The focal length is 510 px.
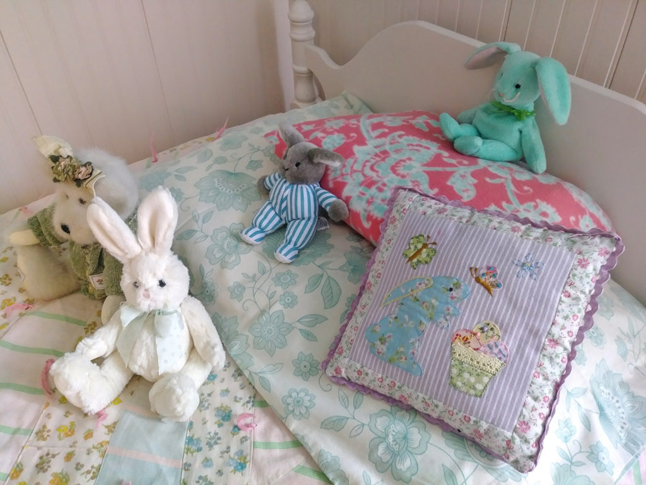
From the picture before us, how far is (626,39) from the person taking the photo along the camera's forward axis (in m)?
0.98

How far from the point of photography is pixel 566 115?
939mm

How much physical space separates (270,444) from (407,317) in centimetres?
31

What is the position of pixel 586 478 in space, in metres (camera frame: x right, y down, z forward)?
(0.39, 0.35, 0.76)

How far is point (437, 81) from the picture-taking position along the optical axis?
51.0 inches

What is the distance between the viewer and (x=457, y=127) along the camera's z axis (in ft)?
3.73

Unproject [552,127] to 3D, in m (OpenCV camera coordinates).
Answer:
(0.48, -0.24, 1.06)

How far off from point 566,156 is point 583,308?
1.37 ft

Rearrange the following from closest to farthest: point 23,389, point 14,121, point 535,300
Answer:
point 535,300
point 23,389
point 14,121

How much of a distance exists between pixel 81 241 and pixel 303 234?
45 cm

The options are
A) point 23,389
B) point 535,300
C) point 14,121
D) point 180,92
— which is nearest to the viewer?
point 535,300

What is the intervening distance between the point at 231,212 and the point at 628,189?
0.81 meters

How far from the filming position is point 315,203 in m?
1.11

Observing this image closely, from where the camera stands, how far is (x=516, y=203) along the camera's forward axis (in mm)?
959

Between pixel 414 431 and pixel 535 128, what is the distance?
2.18 ft

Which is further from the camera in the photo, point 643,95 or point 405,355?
point 643,95

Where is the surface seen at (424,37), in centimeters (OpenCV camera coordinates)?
(25, -51, 128)

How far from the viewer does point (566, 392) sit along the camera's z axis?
81cm

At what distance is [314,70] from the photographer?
1.71 metres

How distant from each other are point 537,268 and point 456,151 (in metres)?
0.41

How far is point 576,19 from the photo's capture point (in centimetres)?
104

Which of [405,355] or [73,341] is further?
[73,341]

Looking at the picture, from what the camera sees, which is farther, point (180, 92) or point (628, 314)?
point (180, 92)
